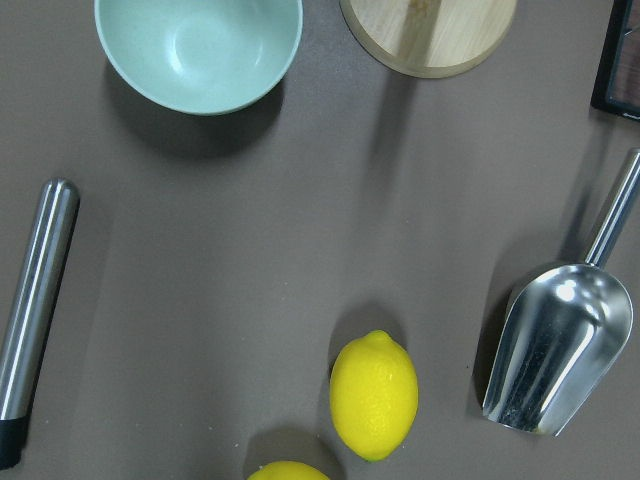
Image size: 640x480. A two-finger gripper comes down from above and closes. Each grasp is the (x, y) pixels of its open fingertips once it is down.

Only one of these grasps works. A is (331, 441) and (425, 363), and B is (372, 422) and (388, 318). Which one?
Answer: A

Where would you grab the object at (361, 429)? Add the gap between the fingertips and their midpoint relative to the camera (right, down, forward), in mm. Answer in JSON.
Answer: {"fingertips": [[320, 425], [420, 354]], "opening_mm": 90, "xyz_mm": [37, 112, 341]}

